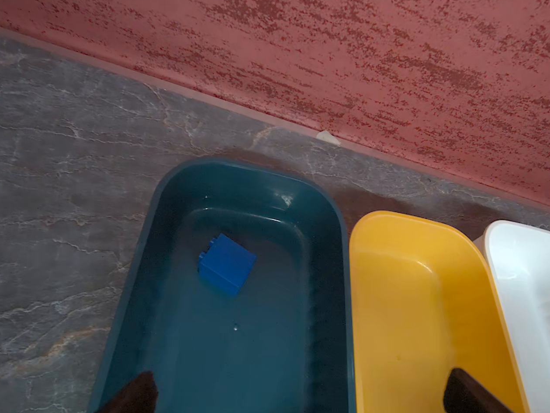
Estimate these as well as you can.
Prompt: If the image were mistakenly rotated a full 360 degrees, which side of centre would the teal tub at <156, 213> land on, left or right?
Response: Left.

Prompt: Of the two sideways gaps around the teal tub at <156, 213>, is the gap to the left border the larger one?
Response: No.

